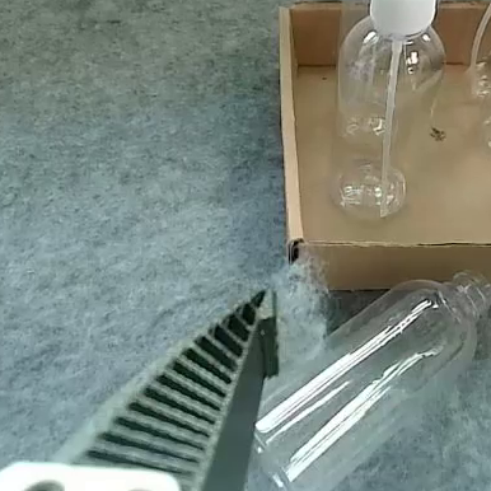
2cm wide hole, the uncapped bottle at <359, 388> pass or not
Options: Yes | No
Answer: No
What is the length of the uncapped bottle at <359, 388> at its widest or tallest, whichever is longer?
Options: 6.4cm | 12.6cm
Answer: 12.6cm
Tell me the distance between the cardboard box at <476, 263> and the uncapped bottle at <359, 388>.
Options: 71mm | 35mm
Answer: 71mm
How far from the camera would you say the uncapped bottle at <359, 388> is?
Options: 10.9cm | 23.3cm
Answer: 23.3cm
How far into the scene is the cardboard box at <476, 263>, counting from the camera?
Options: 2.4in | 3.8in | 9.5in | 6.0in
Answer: 9.5in
